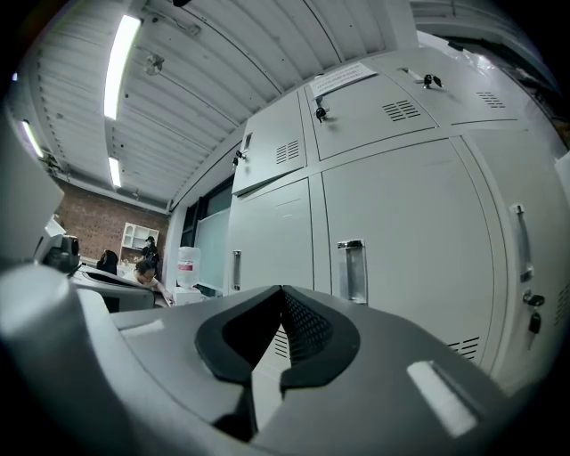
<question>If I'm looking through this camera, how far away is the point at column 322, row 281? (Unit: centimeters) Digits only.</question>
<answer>21.4</answer>
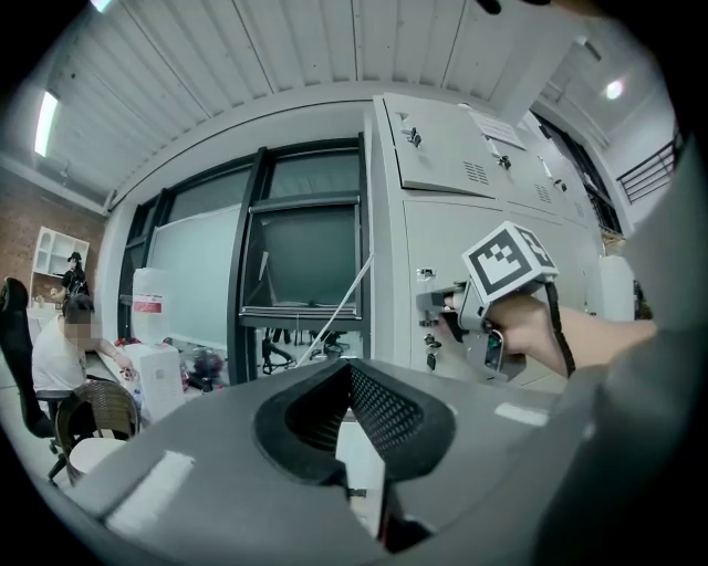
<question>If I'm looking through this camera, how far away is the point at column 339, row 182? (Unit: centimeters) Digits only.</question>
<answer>131.0</answer>
